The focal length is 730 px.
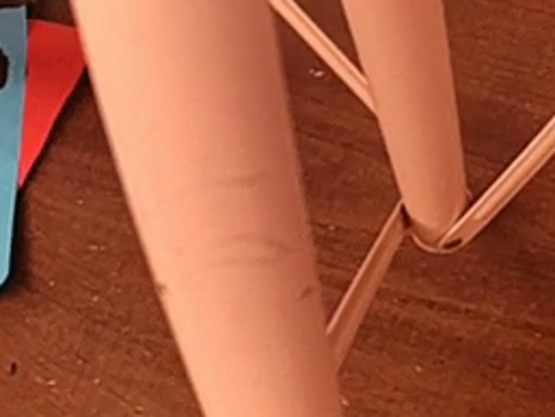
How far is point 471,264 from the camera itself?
241 mm

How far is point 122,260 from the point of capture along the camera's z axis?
28.1 centimetres

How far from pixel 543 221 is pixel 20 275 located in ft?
0.670

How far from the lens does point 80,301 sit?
27.7 cm

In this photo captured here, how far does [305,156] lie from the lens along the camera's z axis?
280 mm

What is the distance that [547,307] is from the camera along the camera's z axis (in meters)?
0.228

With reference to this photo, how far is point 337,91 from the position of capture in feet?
0.944

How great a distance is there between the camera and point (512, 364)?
0.731 ft

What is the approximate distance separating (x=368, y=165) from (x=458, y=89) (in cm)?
4.7

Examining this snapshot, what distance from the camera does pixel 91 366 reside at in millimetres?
264

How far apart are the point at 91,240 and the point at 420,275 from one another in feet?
0.428

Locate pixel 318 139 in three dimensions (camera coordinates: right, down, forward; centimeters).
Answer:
(1.6, -2.7, 28.1)

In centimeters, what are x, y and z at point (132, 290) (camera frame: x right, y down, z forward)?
(-5.5, 3.1, 27.3)

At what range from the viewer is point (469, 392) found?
0.732ft

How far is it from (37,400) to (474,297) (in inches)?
6.45

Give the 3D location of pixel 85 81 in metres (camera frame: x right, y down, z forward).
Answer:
(-0.090, -0.058, 0.330)
